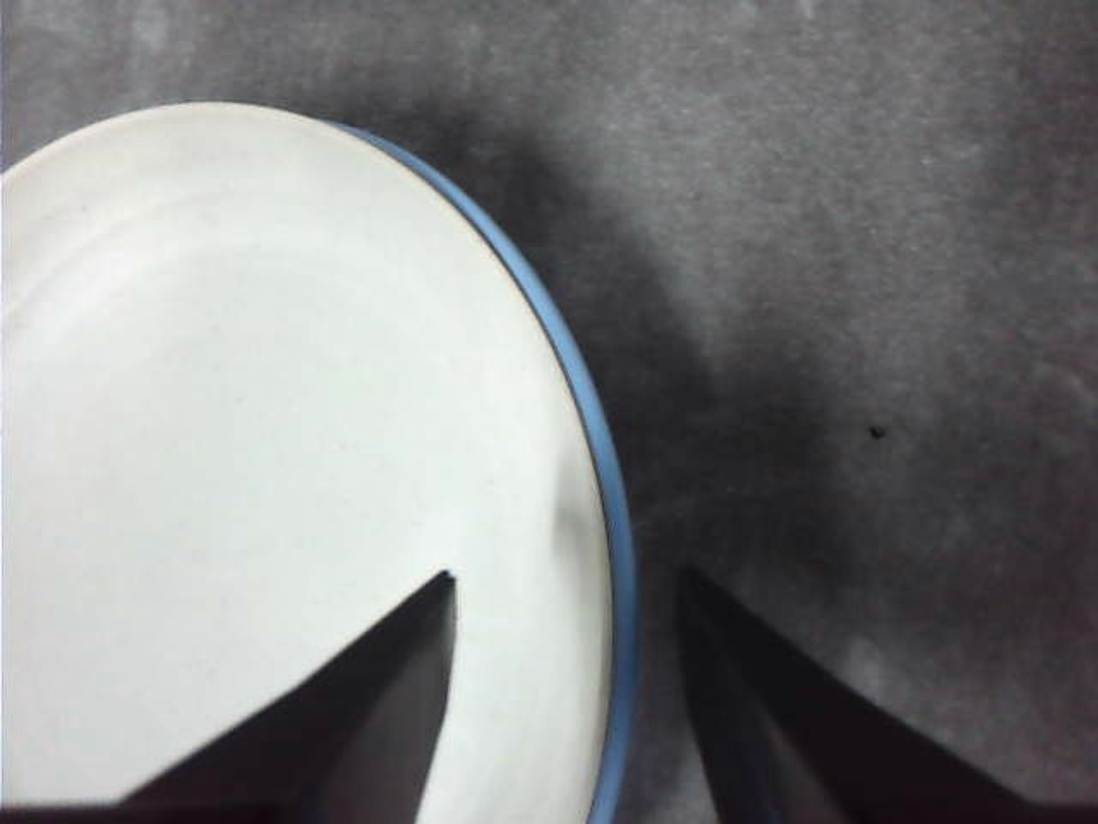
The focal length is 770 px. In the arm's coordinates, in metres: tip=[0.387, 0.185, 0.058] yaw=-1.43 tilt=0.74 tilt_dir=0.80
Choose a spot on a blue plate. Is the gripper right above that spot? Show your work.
Blue plate: at (606, 479)
Where the gripper would land: (580, 594)
Gap right in the image ~ 0.008 m
Gap up in the image ~ 0.018 m
Image right, in the arm's axes = (cos(yaw), sin(yaw)) = (cos(-1.43), sin(-1.43)) = (0.140, -0.990)
Image up, in the arm's axes = (-sin(yaw), cos(yaw)) = (0.990, 0.140)
Move = gap right * image right + gap up * image up = 0.008 * (0.140, -0.990) + 0.018 * (0.990, 0.140) = (0.019, -0.005) m
New position = tip + move = (0.387, 0.185) + (0.019, -0.005) = (0.406, 0.180) m
Length of the move = sqrt(0.019**2 + (-0.005)**2) = 0.01965 m
Lined up (within 0.02 m)? 0.01965 < 0.02, so yes
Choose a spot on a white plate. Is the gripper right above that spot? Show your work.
White plate: at (259, 393)
Where the gripper would land: (580, 594)
Gap right in the image ~ -0.084 m
Gap up in the image ~ 0.043 m
Image right, in the arm's axes = (cos(yaw), sin(yaw)) = (cos(-1.43), sin(-1.43)) = (0.140, -0.990)
Image up, in the arm's axes = (-sin(yaw), cos(yaw)) = (0.990, 0.140)
Move = gap right * image right + gap up * image up = -0.084 * (0.140, -0.990) + 0.043 * (0.990, 0.140) = (0.031, 0.089) m
New position = tip + move = (0.387, 0.185) + (0.031, 0.089) = (0.418, 0.274) m
Length of the move = sqrt(0.031**2 + 0.089**2) = 0.094 m
Lined up (within 0.02 m)? 0.094 >= 0.02, so no
